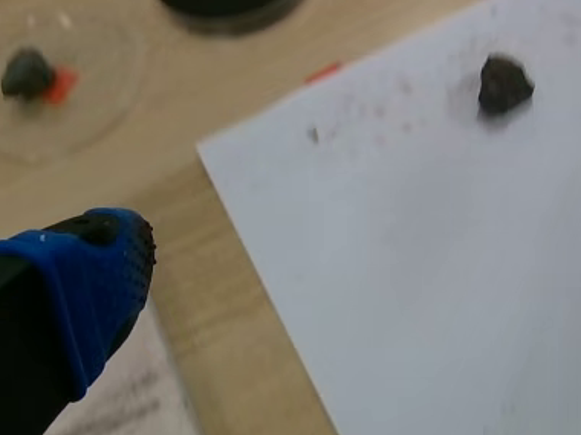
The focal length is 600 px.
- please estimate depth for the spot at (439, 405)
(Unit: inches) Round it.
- Approximately 9 in.
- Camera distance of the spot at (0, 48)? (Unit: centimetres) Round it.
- 34 cm, roughly.
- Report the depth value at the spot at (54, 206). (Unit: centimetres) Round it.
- I'd estimate 29 cm.
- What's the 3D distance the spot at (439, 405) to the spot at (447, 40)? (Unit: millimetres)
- Estimated: 173 mm.
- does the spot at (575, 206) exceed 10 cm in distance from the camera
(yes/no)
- yes
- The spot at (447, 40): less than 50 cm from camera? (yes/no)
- yes
